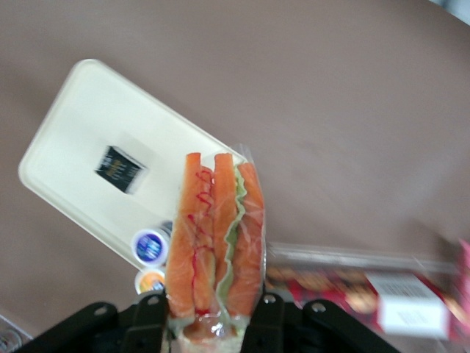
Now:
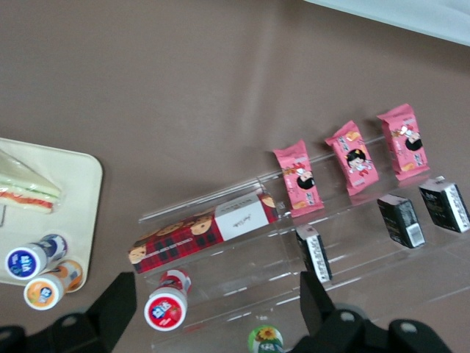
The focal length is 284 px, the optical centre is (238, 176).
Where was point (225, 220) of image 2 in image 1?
[393, 307]
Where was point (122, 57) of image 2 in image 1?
[323, 74]
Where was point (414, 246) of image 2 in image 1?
out of view
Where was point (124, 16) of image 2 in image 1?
[343, 33]
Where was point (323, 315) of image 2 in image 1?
on the gripper
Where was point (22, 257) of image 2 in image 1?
[153, 243]
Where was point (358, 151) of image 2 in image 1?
out of view
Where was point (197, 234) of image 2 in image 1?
[355, 309]
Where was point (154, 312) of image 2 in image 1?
out of view
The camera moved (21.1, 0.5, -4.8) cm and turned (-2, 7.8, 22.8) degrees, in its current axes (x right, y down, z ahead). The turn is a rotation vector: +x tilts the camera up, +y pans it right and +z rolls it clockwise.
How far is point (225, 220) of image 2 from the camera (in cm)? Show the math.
Match in image 1: (393, 307)
Lens distortion: small
Without the rotation = (393, 307) rotated by (2, -7.8, -22.8) degrees = (378, 230)
Disparity in x = 378 - 225 = 153 px
Pixels from centre = 378 - 238 = 140 px
Depth = (focal length · move right - pixels from centre · move ahead) / disparity = (284 · 21.1 - 140 · (-4.8)) / 153 = (5992.4 - (-672)) / 153 = 6664.4 / 153 = 43.6 cm
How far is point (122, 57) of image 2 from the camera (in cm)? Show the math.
Match in image 1: (323, 74)
Lens distortion: small
Without the rotation = (323, 74) rotated by (2, -7.8, -22.8) degrees = (237, 48)
Disparity in x = 237 - 122 = 115 px
Pixels from centre = 237 - 238 = -1 px
Depth = (focal length · move right - pixels from centre · move ahead) / disparity = (284 · 21.1 - (-1) · (-4.8)) / 115 = (5992.4 - 4.8) / 115 = 5987.6 / 115 = 52.1 cm
